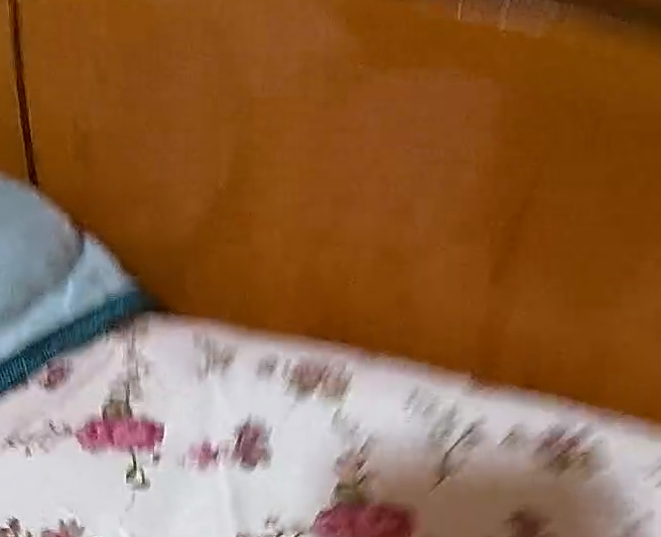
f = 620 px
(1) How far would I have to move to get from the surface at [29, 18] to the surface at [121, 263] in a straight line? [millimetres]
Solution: 140 millimeters.
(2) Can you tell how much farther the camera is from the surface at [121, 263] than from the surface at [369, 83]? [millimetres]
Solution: 84 millimeters.
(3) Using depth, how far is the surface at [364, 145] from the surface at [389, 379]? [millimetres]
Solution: 92 millimeters.
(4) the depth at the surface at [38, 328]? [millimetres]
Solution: 239 millimeters.
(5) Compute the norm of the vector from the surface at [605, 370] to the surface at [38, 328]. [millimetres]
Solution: 237 millimeters.
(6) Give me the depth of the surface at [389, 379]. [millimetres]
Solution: 232 millimeters.
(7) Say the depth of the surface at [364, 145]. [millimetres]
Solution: 242 millimeters.
